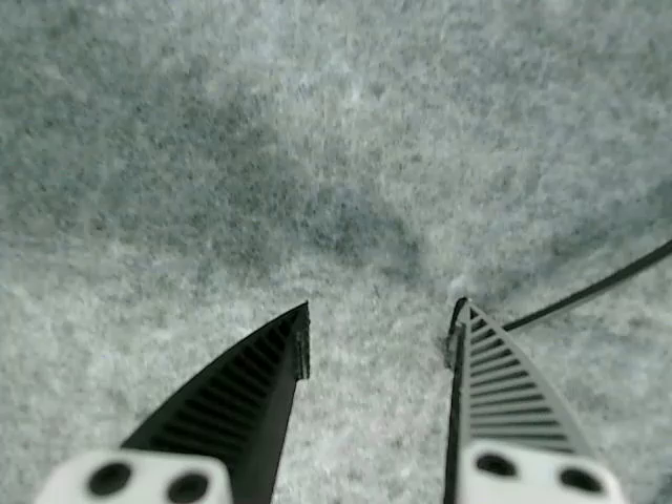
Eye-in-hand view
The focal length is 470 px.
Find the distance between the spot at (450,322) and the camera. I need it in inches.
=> 5.3 in
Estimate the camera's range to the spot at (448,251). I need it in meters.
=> 0.133 m
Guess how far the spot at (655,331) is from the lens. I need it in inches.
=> 5.4 in
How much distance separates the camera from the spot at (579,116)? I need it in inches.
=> 4.8 in
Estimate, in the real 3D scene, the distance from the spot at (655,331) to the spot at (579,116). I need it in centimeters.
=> 6.7 cm
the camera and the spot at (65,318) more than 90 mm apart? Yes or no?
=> yes
